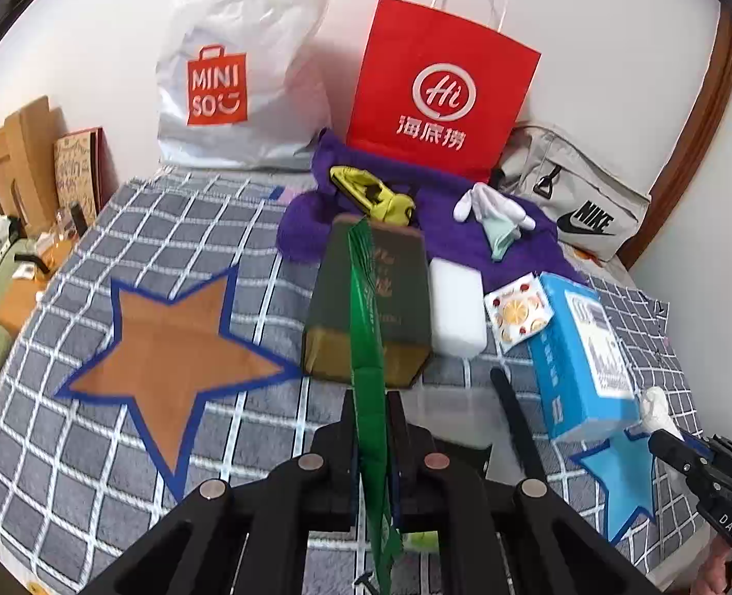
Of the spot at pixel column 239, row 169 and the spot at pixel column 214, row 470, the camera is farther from the spot at pixel column 239, row 169.
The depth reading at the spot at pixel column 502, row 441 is 21.2 centimetres.
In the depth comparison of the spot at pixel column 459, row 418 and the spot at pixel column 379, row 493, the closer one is the spot at pixel column 379, row 493.
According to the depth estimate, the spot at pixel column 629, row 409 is 19.1 centimetres from the camera.
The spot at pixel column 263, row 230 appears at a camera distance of 31.1 centimetres.
